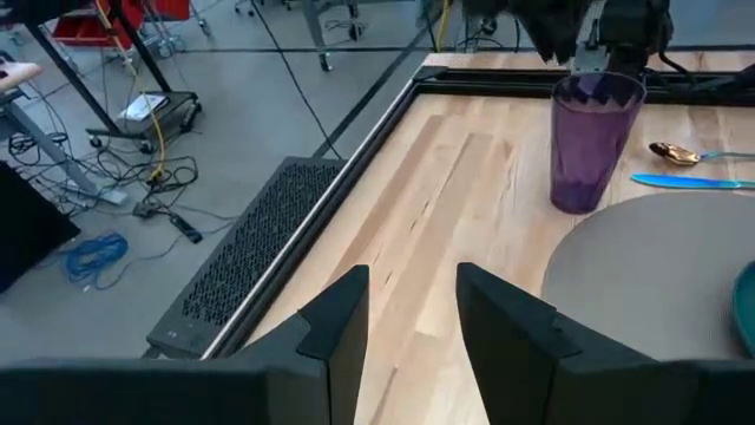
Q1. At what distance from the camera does the tumbler @ column 595, row 141 appear in millimeters? A rough figure will do. Answer in JSON.
A1. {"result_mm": 415}

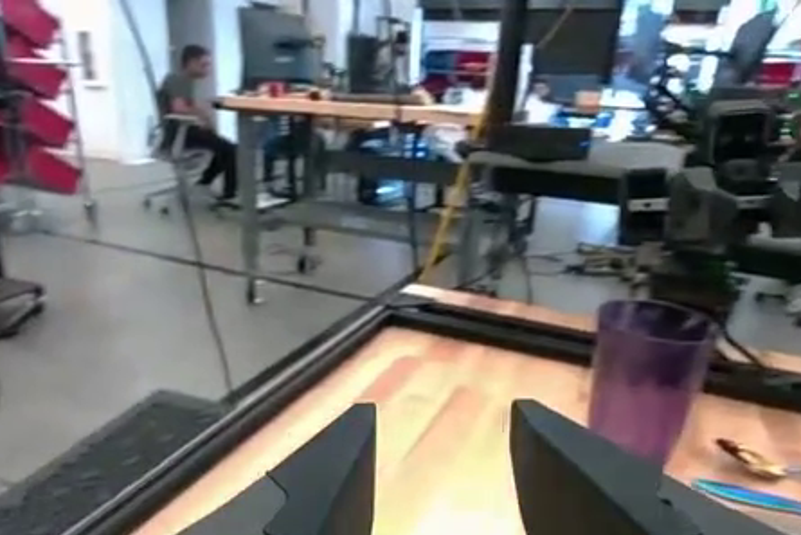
Q2. At what distance from the camera does the cup appear in millimeters? A rough figure will do. Answer in JSON.
A2. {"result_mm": 424}

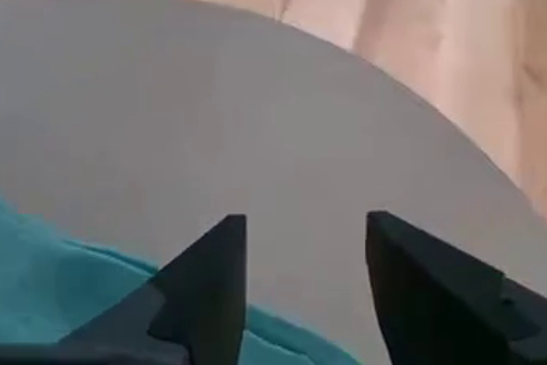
Q3. At what distance from the camera does the placemat @ column 216, row 110 appear in millimeters? A rough figure will do. Answer in JSON.
A3. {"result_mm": 232}

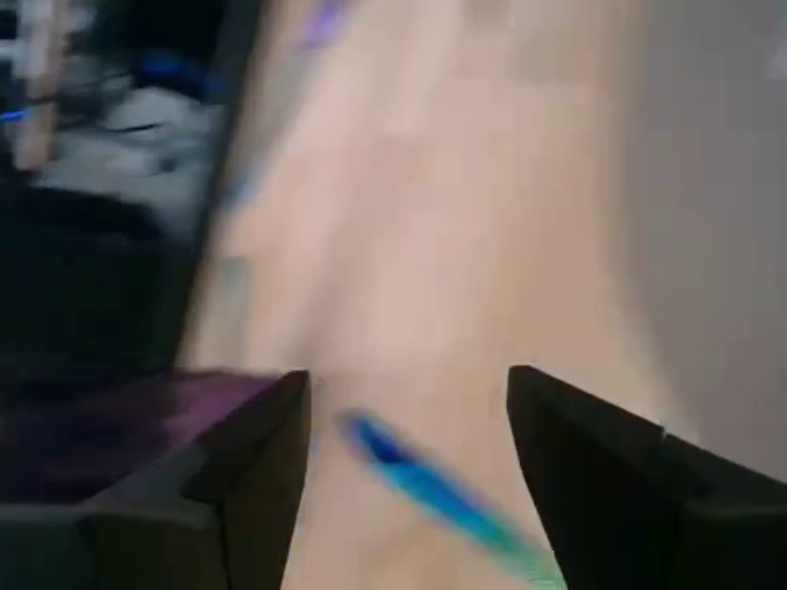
Q4. At what distance from the camera does the blue utensil @ column 432, row 484 appear in millimeters? A rough figure will do. Answer in JSON.
A4. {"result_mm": 255}

